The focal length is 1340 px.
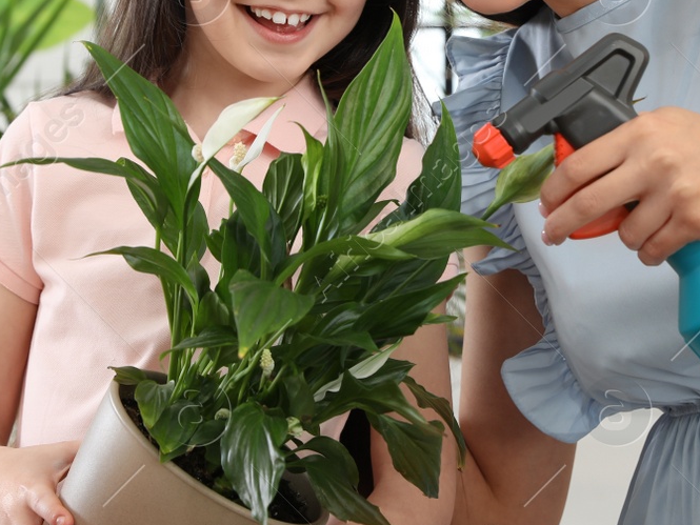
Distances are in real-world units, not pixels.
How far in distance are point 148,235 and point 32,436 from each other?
172 millimetres

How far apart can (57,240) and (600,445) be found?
1.34 metres

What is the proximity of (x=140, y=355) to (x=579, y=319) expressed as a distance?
319 millimetres

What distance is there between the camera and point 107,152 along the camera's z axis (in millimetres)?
1045

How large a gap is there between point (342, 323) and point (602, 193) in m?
0.13

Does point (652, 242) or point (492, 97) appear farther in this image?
point (492, 97)

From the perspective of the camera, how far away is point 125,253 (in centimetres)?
61

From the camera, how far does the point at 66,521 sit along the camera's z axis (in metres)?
0.65

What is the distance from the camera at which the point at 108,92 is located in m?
1.09

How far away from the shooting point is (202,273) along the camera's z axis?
2.10 ft

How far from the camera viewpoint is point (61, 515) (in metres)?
0.65

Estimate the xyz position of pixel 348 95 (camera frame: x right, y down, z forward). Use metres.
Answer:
(0.00, -0.08, 0.64)

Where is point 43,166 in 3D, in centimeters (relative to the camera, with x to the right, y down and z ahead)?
(-24, -8, 105)

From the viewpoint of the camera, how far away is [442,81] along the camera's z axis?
244 centimetres

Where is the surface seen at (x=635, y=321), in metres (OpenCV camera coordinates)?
(0.20, 0.04, 0.92)

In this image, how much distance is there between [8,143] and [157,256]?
509 millimetres

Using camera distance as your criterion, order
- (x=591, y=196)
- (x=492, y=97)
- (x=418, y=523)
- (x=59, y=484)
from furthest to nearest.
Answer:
(x=492, y=97) → (x=418, y=523) → (x=59, y=484) → (x=591, y=196)

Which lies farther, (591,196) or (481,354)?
(481,354)

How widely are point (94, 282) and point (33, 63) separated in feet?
5.37

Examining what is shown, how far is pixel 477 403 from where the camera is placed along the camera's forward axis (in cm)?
108

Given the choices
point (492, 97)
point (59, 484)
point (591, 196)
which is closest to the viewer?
point (591, 196)

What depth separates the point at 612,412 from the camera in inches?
40.2

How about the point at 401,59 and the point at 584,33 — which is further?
the point at 584,33
